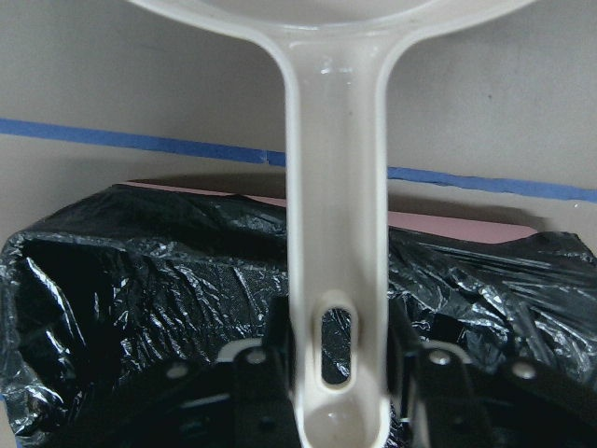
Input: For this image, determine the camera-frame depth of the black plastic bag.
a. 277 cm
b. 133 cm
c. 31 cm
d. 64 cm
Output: c.
